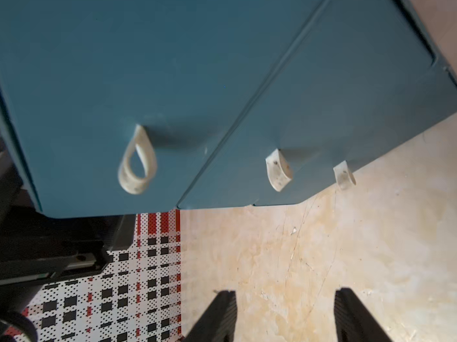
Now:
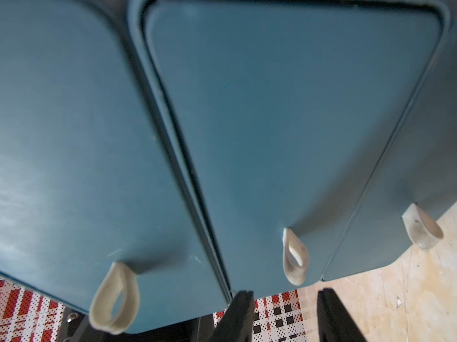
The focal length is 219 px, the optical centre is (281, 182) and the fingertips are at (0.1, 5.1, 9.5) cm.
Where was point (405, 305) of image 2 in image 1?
[298, 232]
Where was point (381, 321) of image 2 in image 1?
[274, 244]
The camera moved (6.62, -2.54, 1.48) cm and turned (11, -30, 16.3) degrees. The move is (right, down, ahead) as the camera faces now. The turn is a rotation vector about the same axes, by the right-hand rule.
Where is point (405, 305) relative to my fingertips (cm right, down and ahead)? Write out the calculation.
Same point in image 1: (298, 232)
Lens distortion: small
Without the rotation = (298, 232) rotated by (-11, 30, -16.3) degrees = (464, 268)
Parallax in x = 464 - 405 = 59 px
Pixels from centre = 464 - 281 = 183 px
Depth = (focal length * move right - pixels from centre * move ahead) / parallax = (219 * 6.62 - 183 * 1.48) / 59 = (1449.78 - 270.84) / 59 = 1178.94 / 59 = 20.0 cm
Right of the camera ~ 11.3 cm
Down from the camera ~ 10.5 cm
From the fingertips = (right, down, depth) - fingertips = (11.3, 10.5, 20.0) - (0.1, 5.1, 9.5) = (11.2, 5.4, 10.5) cm
Between the fingers? no
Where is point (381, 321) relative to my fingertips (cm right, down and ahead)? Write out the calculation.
Same point in image 1: (274, 244)
Lens distortion: small
Without the rotation = (274, 244) rotated by (-11, 30, -16.3) degrees = (433, 288)
Parallax in x = 433 - 381 = 52 px
Pixels from centre = 433 - 281 = 152 px
Depth = (focal length * move right - pixels from centre * move ahead) / parallax = (219 * 6.62 - 152 * 1.48) / 52 = (1449.78 - 224.96) / 52 = 1224.82 / 52 = 23.6 cm
Right of the camera ~ 10.7 cm
Down from the camera ~ 14.0 cm
From the fingertips = (right, down, depth) - fingertips = (10.7, 14.0, 23.6) - (0.1, 5.1, 9.5) = (10.6, 8.9, 14.1) cm
Between the fingers? no
